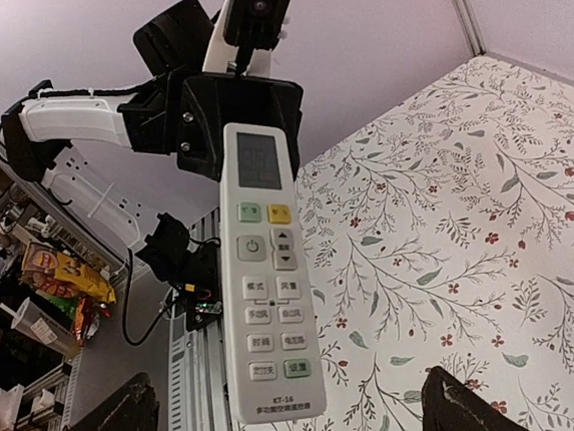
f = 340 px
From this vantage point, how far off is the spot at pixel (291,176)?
It's 17.1 cm away.
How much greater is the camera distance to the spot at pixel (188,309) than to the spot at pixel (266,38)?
The spot at pixel (188,309) is farther by 35.2 cm.
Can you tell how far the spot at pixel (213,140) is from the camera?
Roughly 17.5 cm.
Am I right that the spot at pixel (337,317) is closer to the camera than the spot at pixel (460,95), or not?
Yes
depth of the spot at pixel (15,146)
It's about 36.0 cm away.
